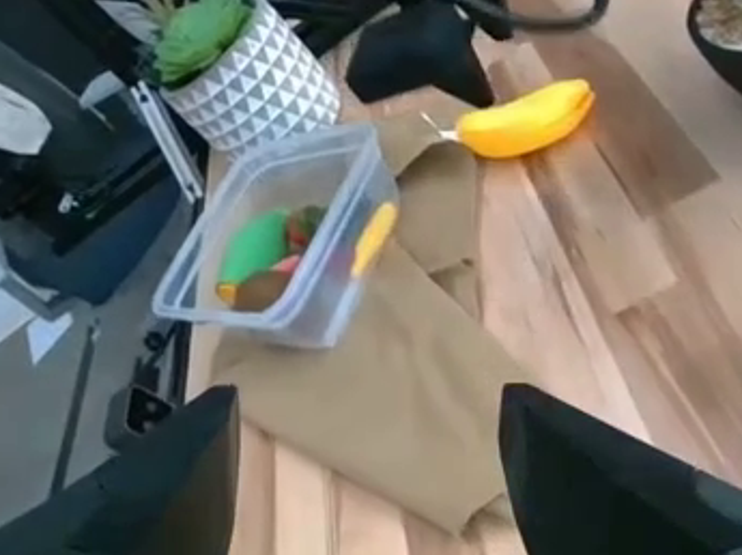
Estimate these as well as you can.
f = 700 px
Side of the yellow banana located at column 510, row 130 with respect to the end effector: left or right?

right

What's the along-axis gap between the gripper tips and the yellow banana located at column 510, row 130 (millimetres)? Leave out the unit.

373

